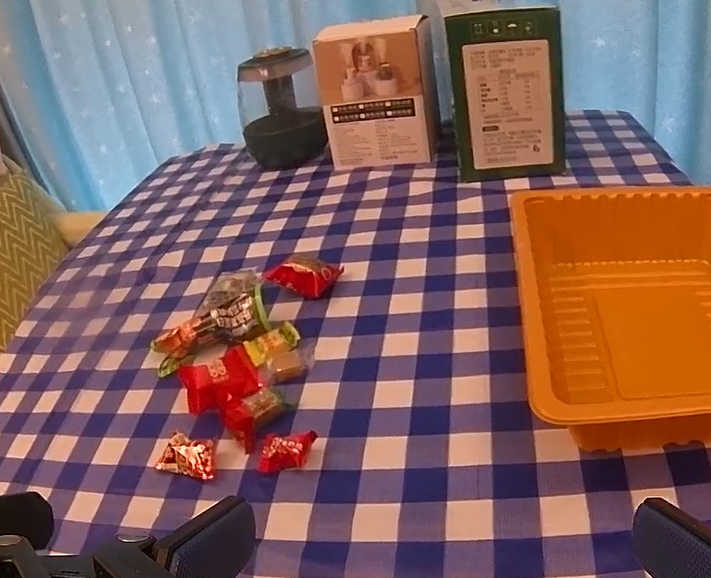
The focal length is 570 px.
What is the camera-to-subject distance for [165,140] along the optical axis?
1.286m

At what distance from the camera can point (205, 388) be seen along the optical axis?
0.426 meters

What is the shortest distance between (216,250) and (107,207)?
1.029 m

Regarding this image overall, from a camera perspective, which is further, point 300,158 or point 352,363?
point 300,158

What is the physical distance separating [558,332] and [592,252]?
0.105 m

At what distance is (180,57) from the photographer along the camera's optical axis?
3.811 ft

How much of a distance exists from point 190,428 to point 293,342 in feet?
0.359

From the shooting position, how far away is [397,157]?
0.751m

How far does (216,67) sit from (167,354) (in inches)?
32.26

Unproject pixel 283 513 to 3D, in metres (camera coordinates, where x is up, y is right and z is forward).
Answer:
(-0.139, -0.048, 0.346)

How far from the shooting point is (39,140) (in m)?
1.440

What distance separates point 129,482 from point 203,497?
69 millimetres

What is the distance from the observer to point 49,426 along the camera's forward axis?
0.462 meters

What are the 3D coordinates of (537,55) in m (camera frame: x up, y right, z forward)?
(0.260, 0.188, 0.579)

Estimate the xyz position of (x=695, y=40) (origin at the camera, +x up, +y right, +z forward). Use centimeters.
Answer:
(42.6, 52.6, 76.7)

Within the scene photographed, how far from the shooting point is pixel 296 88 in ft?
2.665

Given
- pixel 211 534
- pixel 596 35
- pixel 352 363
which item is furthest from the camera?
pixel 596 35

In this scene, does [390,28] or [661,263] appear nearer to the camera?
[661,263]

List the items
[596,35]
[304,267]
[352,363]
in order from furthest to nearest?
[596,35] > [304,267] > [352,363]

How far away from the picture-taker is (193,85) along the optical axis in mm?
1187

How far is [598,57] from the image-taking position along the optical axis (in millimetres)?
806

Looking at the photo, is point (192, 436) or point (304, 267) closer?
point (192, 436)

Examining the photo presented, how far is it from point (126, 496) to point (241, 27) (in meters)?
0.944
